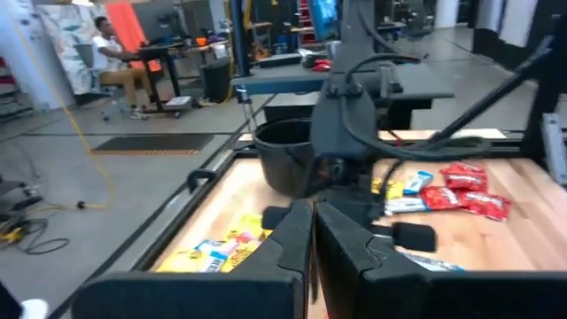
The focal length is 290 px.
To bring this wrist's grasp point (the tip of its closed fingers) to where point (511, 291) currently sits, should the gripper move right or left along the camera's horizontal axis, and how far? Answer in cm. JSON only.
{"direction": "right", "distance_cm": 1.8}

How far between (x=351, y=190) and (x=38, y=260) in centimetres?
229.1

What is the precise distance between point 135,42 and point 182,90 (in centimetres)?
119.4

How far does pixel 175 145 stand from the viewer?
10.616ft

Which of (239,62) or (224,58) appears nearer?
(239,62)

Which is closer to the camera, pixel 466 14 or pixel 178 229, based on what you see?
pixel 178 229

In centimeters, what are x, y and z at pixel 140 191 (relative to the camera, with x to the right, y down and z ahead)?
(-123.2, 25.0, 241.7)

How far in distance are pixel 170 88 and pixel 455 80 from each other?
14.444 feet

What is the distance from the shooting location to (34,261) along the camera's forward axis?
1790 millimetres

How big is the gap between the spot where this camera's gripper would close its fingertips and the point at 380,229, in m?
0.229

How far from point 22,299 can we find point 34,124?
4177 millimetres

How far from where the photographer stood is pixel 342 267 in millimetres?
69

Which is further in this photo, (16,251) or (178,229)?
(16,251)

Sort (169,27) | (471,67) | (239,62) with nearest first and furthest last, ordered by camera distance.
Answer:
(239,62), (169,27), (471,67)

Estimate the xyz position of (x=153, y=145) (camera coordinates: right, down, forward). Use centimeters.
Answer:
(-152.9, -19.1, 330.4)

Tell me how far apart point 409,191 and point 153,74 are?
4.364m

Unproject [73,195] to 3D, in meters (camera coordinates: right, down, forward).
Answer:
(-1.856, 0.290, 2.487)

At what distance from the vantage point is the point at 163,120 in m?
4.103

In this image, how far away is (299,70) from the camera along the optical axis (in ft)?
3.696

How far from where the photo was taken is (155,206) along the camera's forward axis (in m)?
2.195

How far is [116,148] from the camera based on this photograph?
334.1cm

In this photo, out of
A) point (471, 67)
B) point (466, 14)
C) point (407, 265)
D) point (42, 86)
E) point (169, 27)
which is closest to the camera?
point (407, 265)

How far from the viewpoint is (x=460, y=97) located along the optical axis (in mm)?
3389

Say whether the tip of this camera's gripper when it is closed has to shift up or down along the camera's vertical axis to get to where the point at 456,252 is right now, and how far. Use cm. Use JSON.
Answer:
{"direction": "down", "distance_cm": 12.0}

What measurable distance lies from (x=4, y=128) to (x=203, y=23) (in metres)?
3.564

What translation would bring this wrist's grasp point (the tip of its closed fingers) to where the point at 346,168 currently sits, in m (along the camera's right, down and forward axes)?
(0.055, -0.012, 0.199)

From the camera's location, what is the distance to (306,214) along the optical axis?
0.298 ft
